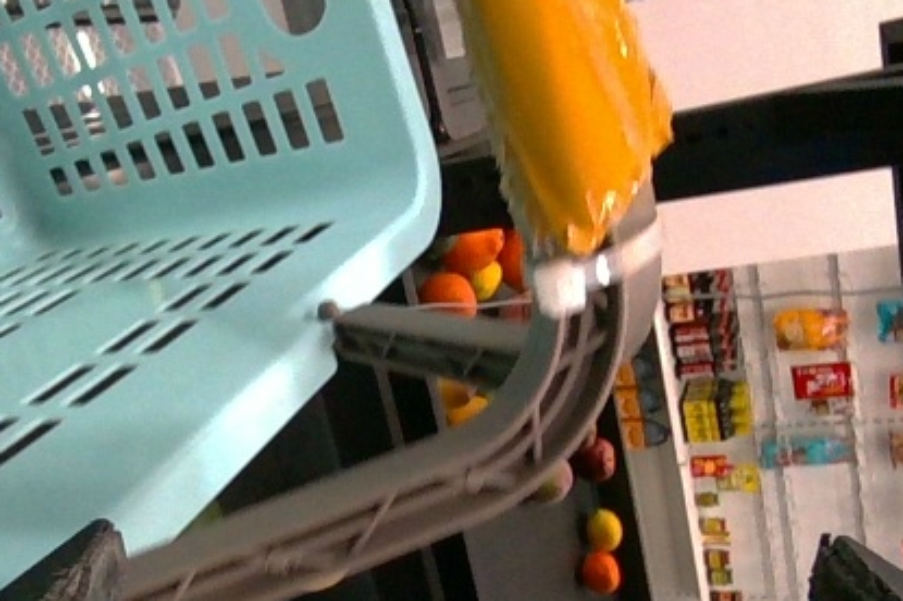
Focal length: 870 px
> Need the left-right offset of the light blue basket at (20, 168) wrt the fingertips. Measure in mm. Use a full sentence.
Lining my fingers up with the light blue basket at (20, 168) takes a sideways move of 174 millimetres to the left.
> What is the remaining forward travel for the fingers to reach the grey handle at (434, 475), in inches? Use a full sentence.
The along-axis distance from the fingertips to the grey handle at (434, 475) works out to 1.6 inches.
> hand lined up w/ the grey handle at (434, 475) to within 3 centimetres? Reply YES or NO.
YES
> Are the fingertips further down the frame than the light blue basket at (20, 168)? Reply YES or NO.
YES.
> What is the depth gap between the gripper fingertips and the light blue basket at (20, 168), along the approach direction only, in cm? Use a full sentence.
In the gripper's forward direction, the gap from the tips to the light blue basket at (20, 168) measures 30.6 centimetres.
